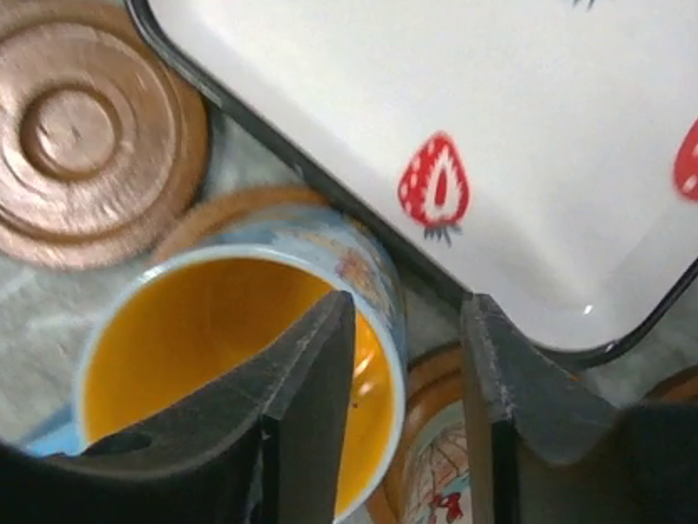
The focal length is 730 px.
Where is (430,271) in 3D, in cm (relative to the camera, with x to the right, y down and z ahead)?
(3.4, 0.4, 30.2)

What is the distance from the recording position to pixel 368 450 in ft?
0.664

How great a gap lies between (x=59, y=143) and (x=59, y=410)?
11.3 centimetres

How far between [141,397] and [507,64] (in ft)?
0.626

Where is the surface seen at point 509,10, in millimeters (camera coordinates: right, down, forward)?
(67, -105, 294)

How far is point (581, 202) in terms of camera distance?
304 millimetres

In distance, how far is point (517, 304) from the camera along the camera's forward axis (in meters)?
0.309

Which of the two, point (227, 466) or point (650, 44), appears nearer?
point (227, 466)

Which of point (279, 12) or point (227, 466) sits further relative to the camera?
point (279, 12)

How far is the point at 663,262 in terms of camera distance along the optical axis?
11.84 inches

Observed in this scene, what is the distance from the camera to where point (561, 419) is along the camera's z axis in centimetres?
8.1

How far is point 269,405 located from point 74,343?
0.849ft

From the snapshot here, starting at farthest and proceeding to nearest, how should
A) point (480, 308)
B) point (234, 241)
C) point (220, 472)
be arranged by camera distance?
point (234, 241) > point (480, 308) > point (220, 472)

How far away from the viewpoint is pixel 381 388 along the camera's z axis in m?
0.203

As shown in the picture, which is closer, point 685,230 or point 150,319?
point 150,319

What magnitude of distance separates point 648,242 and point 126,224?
8.63 inches

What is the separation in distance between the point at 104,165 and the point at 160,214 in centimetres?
3.0

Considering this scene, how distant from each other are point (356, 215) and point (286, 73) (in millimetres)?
66

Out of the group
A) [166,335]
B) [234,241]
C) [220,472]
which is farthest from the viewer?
[166,335]

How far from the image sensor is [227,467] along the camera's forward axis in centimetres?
6.9

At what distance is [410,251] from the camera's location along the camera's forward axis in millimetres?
303

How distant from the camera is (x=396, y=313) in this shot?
0.252 meters

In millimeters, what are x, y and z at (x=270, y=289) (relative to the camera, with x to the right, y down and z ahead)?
(-31, 11, 303)
